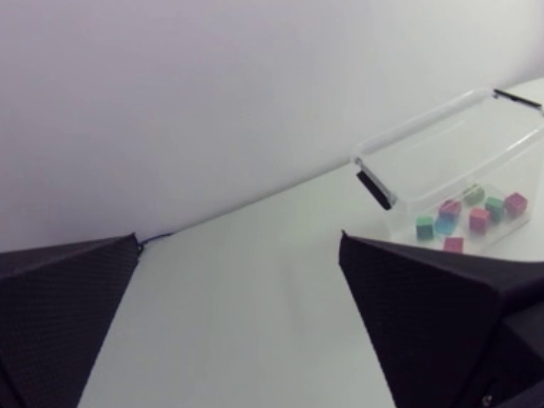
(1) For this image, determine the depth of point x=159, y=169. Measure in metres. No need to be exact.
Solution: 0.75 metres.
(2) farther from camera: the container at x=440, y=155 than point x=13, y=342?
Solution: Yes.
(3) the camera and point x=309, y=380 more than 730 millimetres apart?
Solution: No.
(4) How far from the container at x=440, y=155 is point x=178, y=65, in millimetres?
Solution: 555 millimetres.
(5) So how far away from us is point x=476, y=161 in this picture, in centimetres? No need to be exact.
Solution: 50 centimetres.
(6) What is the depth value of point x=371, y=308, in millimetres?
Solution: 89 millimetres.
